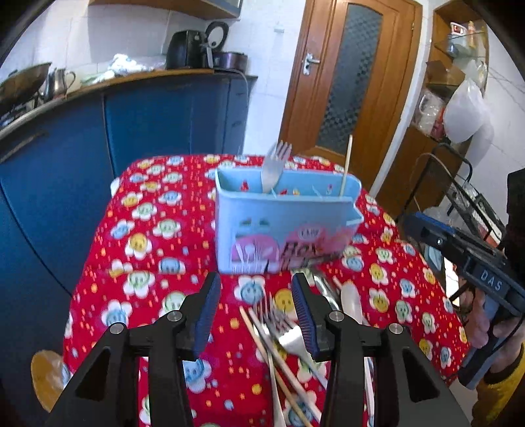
[INFO] further back: the wooden chopstick at pixel (259, 344) or the light blue divided utensil holder: the light blue divided utensil holder
[INFO] true width of the light blue divided utensil holder: 12.3 centimetres
[INFO] the fork at pixel (274, 162) depth estimate: 22.0 centimetres
